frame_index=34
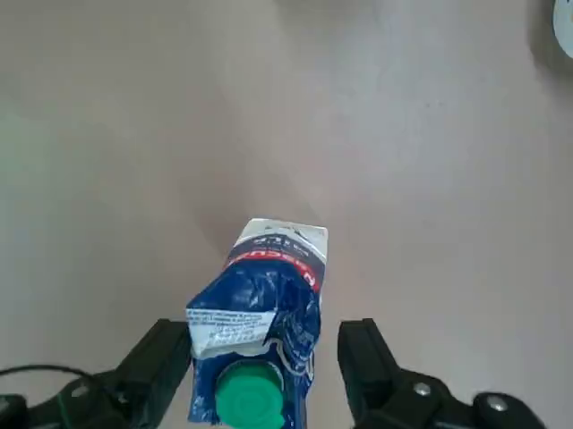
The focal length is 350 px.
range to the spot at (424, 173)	0.32 m.
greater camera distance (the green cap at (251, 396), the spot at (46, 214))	The spot at (46, 214).
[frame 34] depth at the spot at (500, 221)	0.33 m.
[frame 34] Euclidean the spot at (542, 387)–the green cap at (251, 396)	0.35 m.
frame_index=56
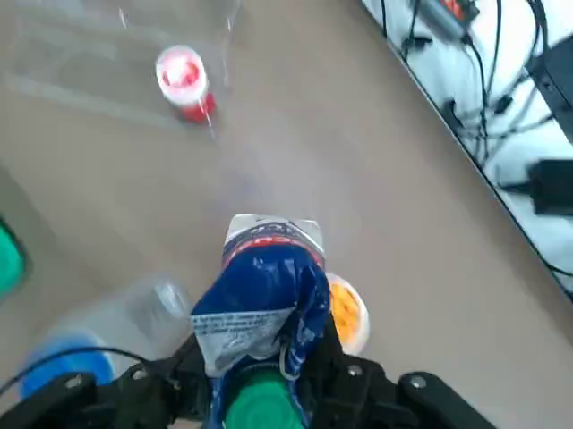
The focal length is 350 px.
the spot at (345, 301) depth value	0.46 m.
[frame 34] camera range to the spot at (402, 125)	0.32 m.
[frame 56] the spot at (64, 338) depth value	0.27 m.
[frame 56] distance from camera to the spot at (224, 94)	0.51 m.
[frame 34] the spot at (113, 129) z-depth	0.33 m.
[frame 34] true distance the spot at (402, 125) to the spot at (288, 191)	0.12 m.
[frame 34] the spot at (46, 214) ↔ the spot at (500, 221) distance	0.44 m.
